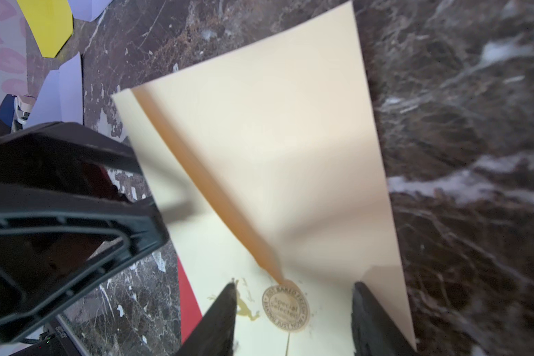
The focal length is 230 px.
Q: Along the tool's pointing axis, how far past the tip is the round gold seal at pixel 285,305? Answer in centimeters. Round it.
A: 1 centimeter
